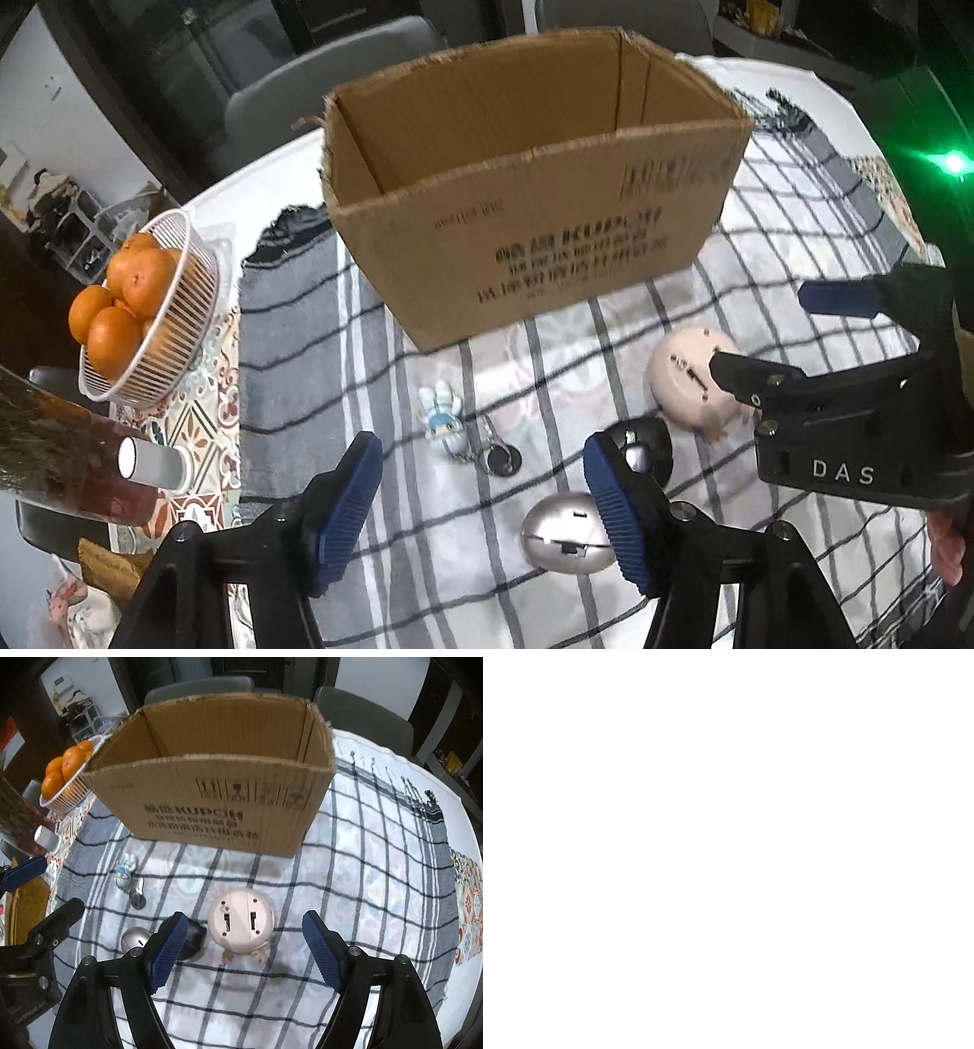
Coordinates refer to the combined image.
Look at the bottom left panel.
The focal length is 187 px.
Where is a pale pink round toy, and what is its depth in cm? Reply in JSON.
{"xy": [241, 925], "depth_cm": 17.9}
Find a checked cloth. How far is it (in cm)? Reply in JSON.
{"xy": [378, 844], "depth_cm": 24.0}
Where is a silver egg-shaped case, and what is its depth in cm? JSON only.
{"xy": [132, 942], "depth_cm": 17.9}
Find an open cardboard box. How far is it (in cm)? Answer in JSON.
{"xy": [211, 802], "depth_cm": 14.4}
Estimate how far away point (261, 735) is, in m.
0.21
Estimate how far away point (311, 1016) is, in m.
0.16
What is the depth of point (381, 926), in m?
0.20
